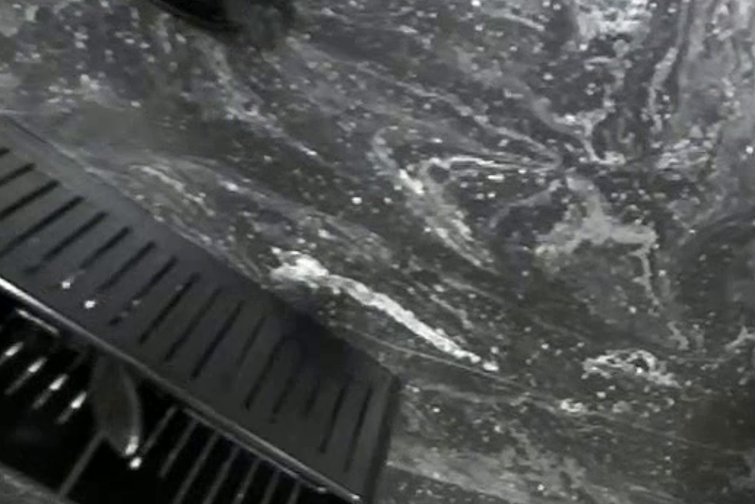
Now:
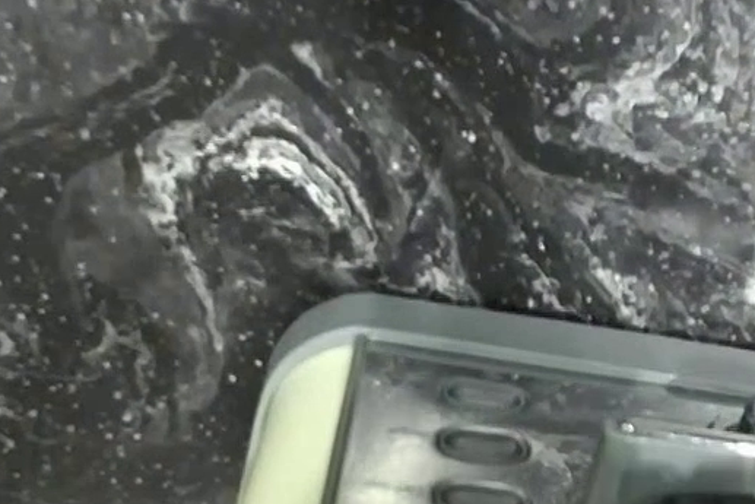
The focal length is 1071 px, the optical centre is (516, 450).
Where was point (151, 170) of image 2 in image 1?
out of view
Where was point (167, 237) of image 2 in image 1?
out of view
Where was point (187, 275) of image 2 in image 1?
out of view
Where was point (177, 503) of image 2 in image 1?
out of view
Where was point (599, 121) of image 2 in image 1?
out of view
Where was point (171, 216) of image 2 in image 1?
out of view
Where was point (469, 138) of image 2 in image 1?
out of view
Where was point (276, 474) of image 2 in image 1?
out of view
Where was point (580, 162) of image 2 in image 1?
out of view
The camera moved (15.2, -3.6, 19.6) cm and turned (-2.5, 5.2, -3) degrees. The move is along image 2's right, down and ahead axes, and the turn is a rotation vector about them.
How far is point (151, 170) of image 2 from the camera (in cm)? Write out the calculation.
Match in image 1: out of view, so can't triangulate
Depth by eye ≈ 23.2 cm
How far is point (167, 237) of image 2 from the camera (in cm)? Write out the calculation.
Match in image 1: out of view, so can't triangulate
Depth by eye ≈ 24.0 cm
